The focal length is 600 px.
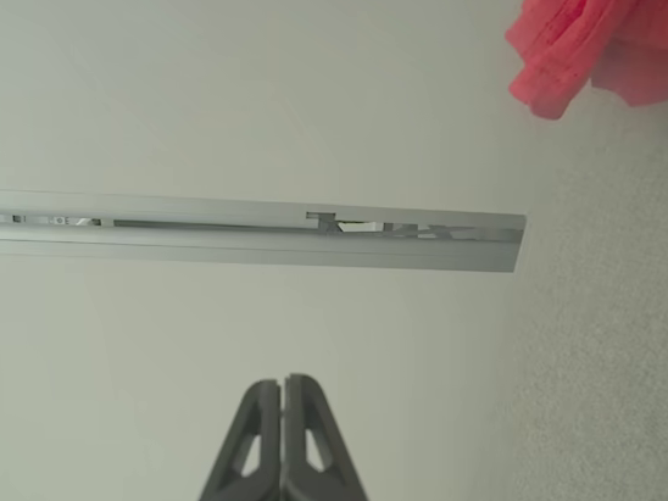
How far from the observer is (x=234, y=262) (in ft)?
2.46

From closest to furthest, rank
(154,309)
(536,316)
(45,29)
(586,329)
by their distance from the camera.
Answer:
(586,329), (536,316), (45,29), (154,309)

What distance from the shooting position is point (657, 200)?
25.8 cm

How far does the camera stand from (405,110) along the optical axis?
70.0 cm

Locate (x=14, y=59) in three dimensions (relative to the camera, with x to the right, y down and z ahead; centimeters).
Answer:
(-35.2, -20.9, 66.1)

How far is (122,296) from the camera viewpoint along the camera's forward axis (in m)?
0.76

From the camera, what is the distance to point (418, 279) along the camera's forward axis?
76.5 cm

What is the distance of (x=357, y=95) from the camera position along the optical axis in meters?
0.69

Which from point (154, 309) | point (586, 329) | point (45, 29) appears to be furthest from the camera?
point (154, 309)

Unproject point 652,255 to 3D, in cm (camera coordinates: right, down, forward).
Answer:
(12.7, 0.3, 25.4)

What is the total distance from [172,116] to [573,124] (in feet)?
1.54

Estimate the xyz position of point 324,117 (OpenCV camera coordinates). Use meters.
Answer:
(-0.013, -0.145, 0.699)

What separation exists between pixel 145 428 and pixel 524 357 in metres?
0.63

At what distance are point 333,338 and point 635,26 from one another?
615 mm

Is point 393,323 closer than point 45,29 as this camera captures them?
No

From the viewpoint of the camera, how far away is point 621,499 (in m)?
0.25

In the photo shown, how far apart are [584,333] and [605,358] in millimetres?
25

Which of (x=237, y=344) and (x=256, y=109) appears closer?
(x=256, y=109)

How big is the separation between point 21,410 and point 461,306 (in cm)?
63.7

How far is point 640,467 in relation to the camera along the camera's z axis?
0.24 metres

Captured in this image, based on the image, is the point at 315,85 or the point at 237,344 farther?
the point at 237,344

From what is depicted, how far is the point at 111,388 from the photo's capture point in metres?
0.80

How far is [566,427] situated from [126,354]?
629mm
